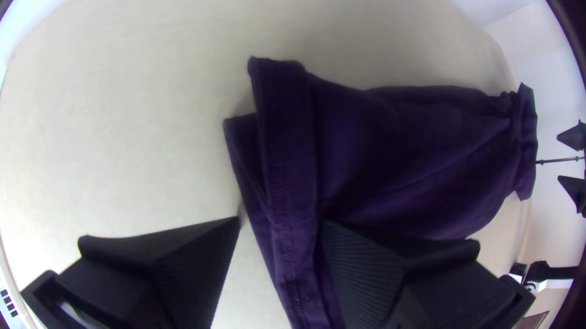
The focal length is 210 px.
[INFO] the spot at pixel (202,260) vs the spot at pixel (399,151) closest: The spot at pixel (202,260).
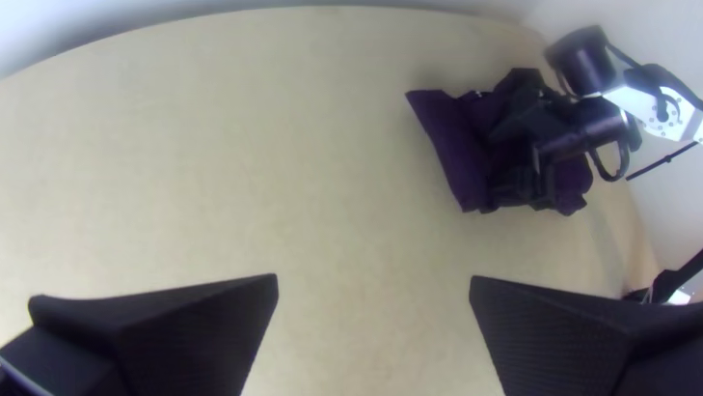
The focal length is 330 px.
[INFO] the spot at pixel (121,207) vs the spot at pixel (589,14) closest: The spot at pixel (121,207).
